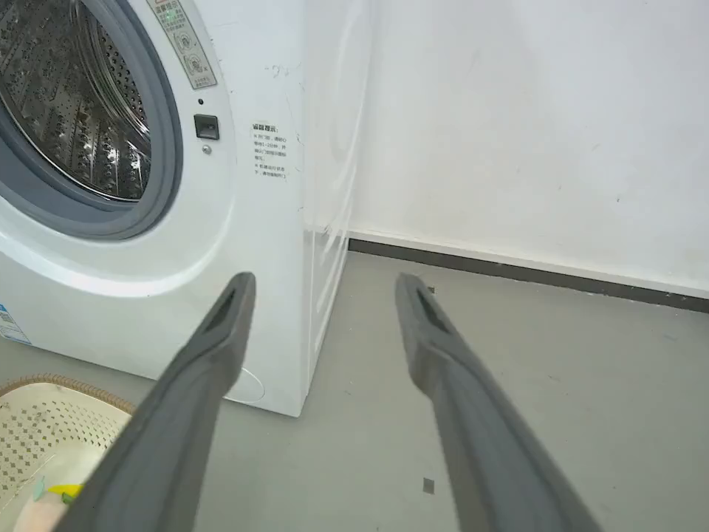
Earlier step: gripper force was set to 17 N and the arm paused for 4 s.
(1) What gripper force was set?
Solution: The gripper force was set to 17 N.
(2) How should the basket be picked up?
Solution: Grip it gently by the rim and keep it level so the contents don't spill.
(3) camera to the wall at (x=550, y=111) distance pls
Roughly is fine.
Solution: 74 centimetres.
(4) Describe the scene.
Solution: A white front-loading appliance with a round drum opening stands on a grey floor beside a white wall. A cream perforated container with something pale and yellow inside sits at the lower left. Two dark gripper fingers reach in from the bottom of the view.
